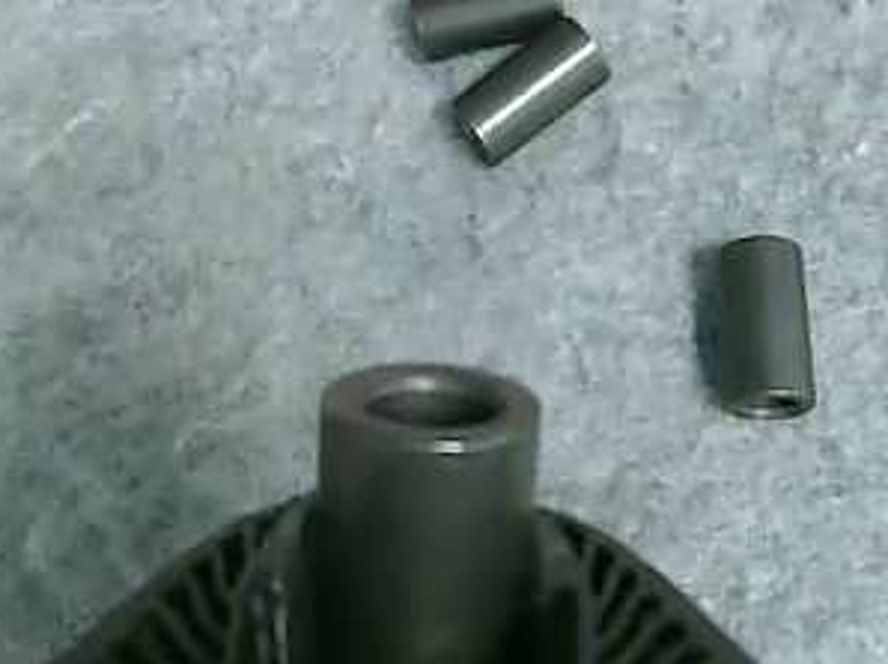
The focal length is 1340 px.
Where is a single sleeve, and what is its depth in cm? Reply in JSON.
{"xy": [761, 326], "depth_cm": 26.5}
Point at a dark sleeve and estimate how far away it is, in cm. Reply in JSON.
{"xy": [427, 468], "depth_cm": 11.1}
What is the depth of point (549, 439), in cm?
28.0
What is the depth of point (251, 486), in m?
0.288
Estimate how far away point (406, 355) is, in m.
0.294
